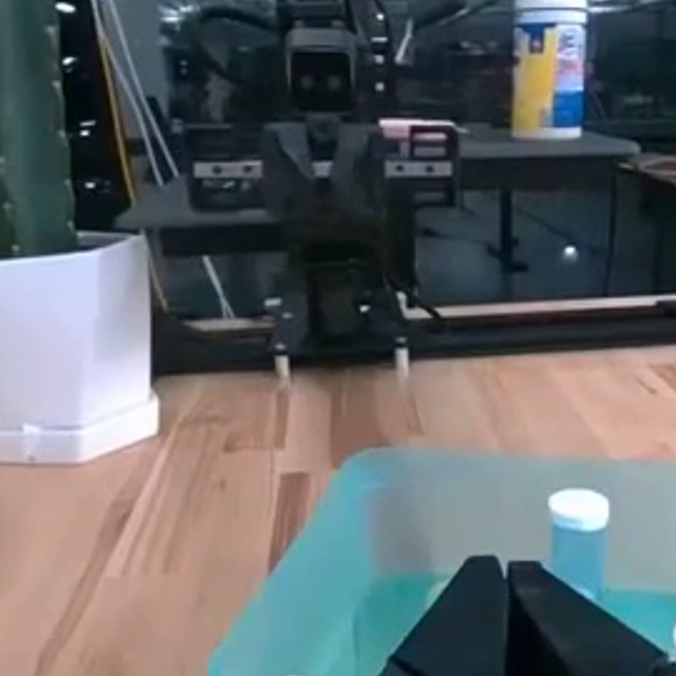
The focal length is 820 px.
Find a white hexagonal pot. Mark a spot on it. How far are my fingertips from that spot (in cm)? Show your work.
Where the fingertips would meet: pixel (513, 593), depth: about 10.9 cm
White hexagonal pot: pixel (41, 314), depth: about 50.3 cm
Ahead = object depth - fingertip depth = 50.3 - 10.9 = 39.4 cm
Right of the fingertips: about -25.3 cm
Down from the fingertips: about -10.5 cm
Total distance = sqrt(ahead^2 + right^2 + down^2) = sqrt(39.4^2 + (-25.3)^2 + (-10.5)^2) = 48.0 cm
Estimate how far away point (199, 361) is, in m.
0.717
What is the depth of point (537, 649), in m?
0.083
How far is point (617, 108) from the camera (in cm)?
340.3
